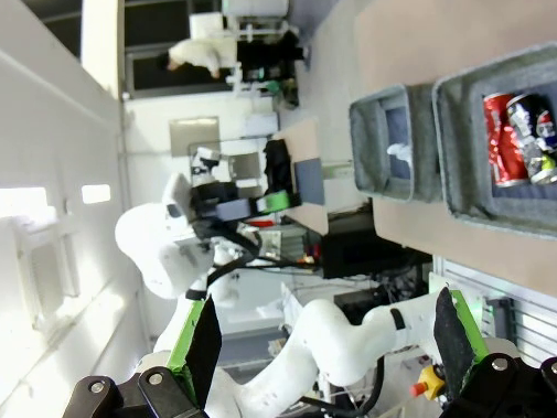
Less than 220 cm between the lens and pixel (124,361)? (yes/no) No.
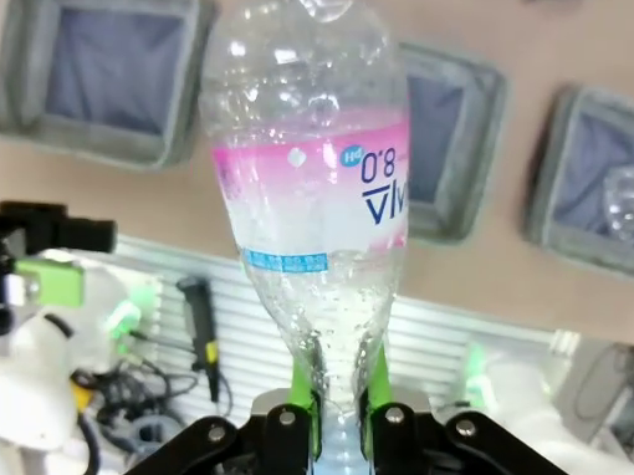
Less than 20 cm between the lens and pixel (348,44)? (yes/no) Yes.
